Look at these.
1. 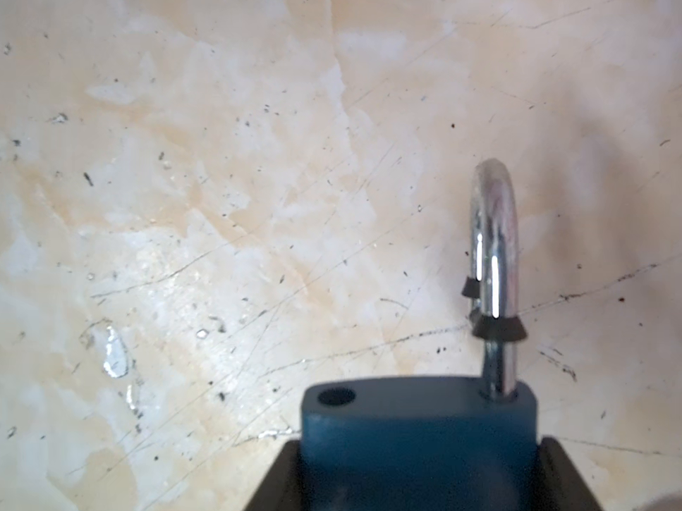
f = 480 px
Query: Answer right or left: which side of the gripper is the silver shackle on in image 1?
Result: Right
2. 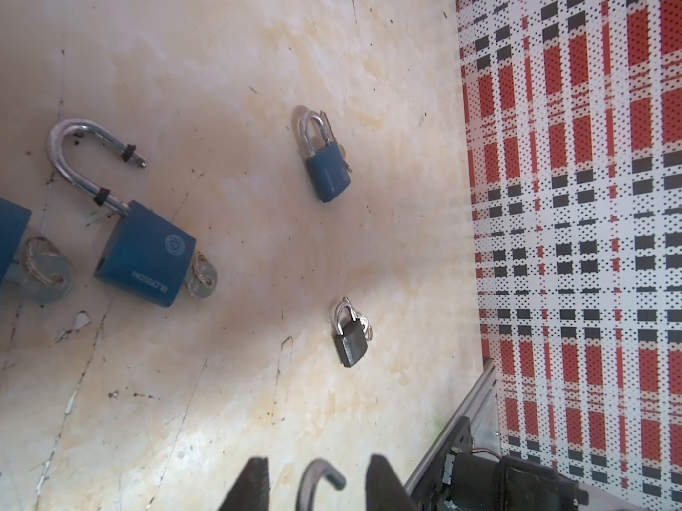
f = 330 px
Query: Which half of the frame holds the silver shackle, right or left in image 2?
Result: Left
